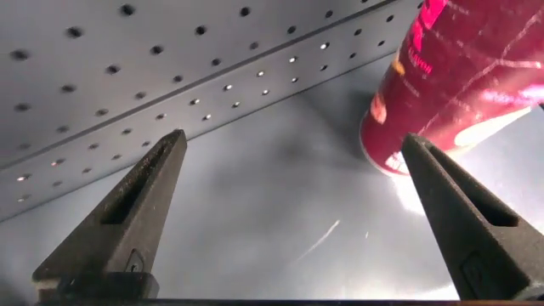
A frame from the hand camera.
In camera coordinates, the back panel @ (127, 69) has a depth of 13.7 cm.
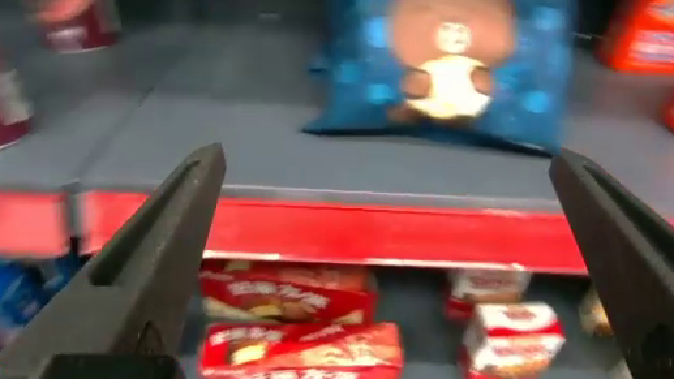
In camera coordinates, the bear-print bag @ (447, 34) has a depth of 27.6 cm.
